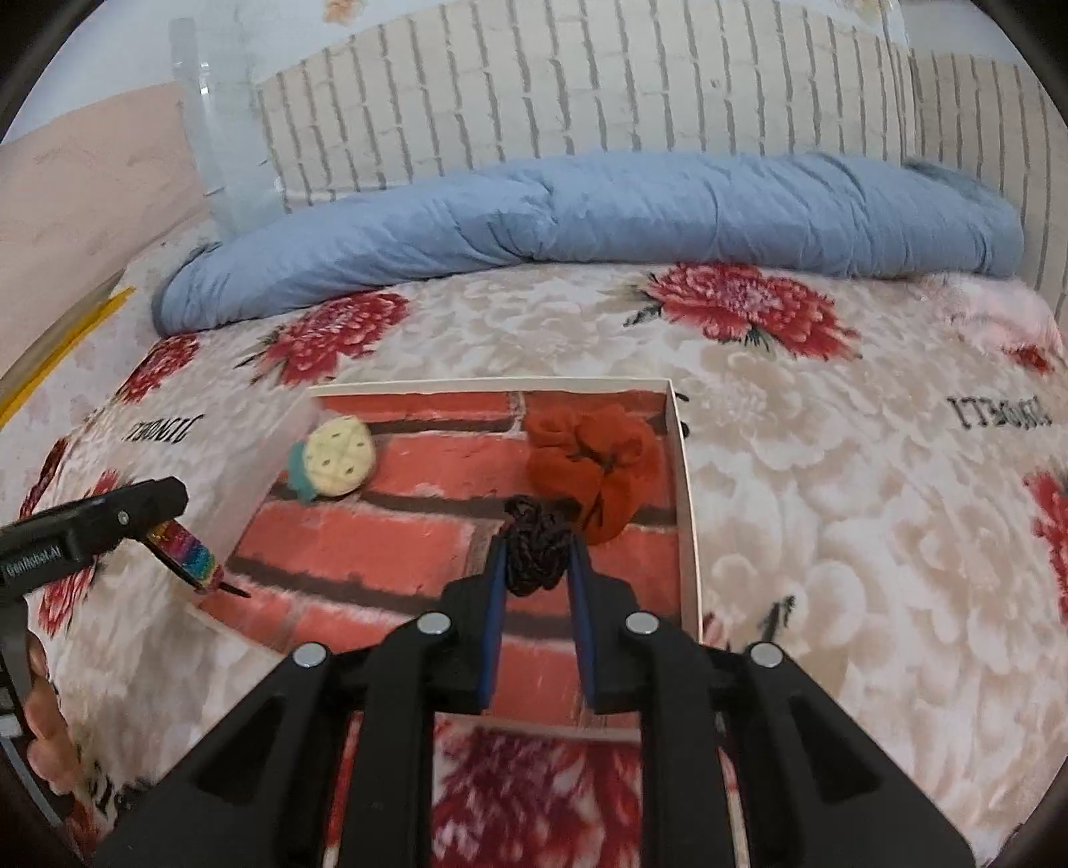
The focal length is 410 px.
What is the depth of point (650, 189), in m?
0.53
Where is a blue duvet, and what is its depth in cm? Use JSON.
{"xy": [814, 212], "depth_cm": 45.2}
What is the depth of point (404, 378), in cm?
40.2
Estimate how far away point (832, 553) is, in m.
0.20
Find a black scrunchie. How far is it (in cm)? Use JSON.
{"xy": [539, 537], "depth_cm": 12.0}
